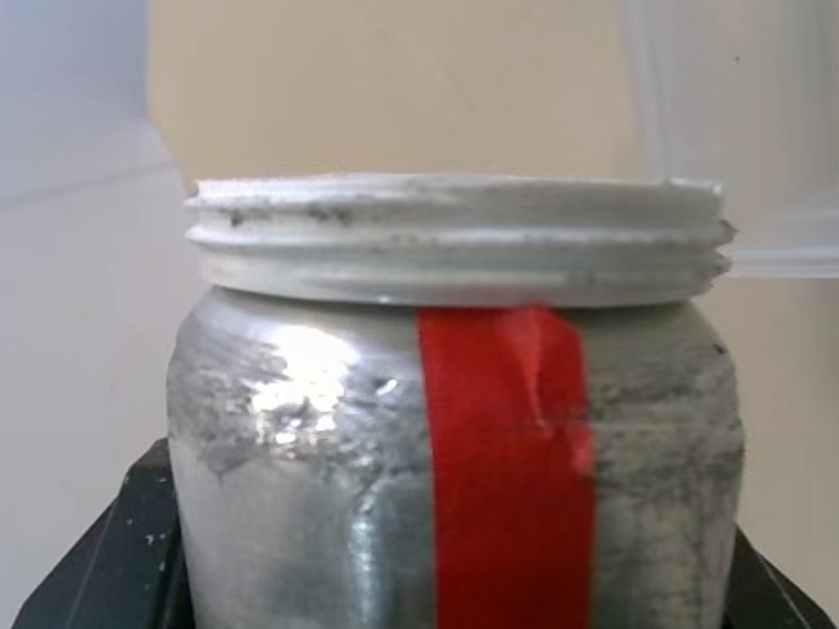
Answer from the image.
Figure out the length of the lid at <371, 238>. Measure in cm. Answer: 4.4cm.
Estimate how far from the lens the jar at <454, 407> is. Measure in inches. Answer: 2.1in.
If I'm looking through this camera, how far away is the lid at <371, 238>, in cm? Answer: 5.7cm.
